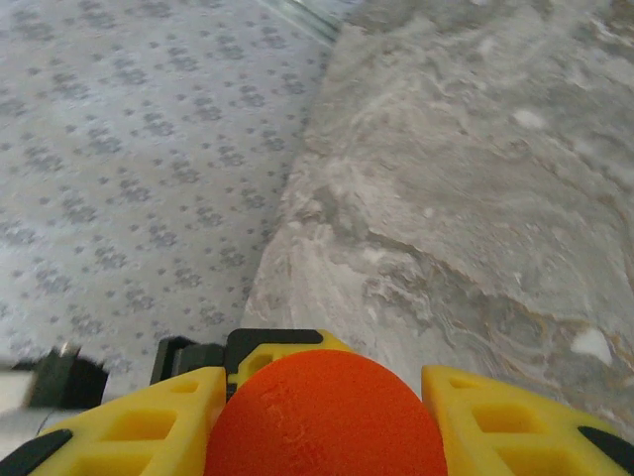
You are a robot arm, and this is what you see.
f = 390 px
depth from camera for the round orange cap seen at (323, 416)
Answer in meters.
0.076 m
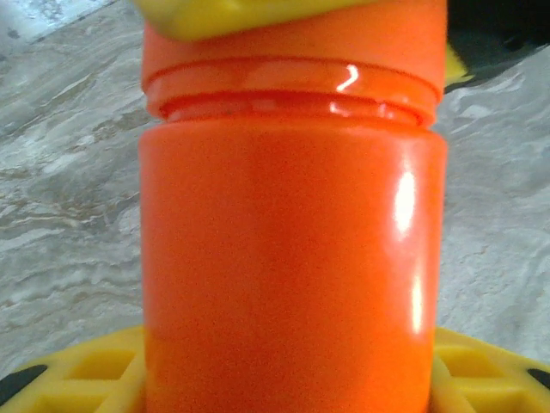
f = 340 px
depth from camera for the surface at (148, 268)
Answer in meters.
0.056 m
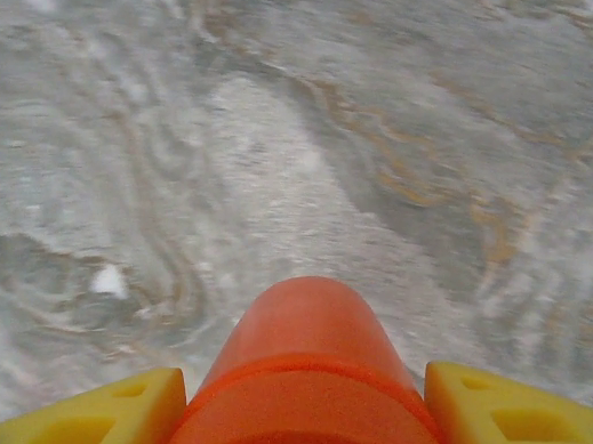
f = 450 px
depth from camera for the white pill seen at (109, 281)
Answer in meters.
0.244 m
